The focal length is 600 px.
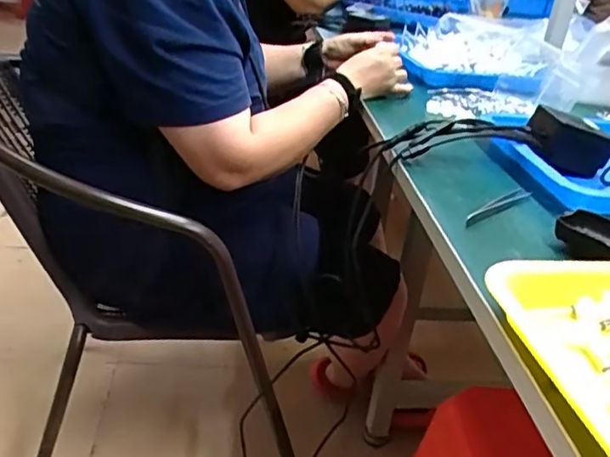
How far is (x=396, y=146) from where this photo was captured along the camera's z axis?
28.02 inches

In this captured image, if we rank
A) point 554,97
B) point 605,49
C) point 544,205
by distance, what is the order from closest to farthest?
point 544,205 → point 554,97 → point 605,49

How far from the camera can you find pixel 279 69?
107.9cm

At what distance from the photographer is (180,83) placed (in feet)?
2.391

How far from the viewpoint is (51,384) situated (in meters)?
1.365

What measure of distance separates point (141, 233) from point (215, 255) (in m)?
0.108

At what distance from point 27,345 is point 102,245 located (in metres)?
0.823

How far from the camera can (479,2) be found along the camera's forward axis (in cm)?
164.6

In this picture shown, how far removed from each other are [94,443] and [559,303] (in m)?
1.106

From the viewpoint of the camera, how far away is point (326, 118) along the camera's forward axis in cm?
83.4

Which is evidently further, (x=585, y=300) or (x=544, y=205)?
(x=544, y=205)

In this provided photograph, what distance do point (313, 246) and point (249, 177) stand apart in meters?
0.223

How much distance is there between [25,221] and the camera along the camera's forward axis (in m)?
0.883

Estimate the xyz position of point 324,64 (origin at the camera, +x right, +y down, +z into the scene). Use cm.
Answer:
(3.4, -28.0, 102.4)

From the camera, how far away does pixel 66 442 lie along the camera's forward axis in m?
1.200

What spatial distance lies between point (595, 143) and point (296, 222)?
1.421 feet

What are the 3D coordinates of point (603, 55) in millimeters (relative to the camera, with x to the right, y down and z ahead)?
(510, -295, 1021)

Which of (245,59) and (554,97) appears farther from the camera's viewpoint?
(554,97)

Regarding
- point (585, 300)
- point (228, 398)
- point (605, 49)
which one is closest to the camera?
point (585, 300)

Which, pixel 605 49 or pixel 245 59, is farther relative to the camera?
pixel 605 49

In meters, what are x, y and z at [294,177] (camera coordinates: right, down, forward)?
(-0.016, -0.076, 0.898)

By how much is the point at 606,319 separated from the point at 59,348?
1386 millimetres

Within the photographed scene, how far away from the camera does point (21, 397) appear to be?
132.9cm
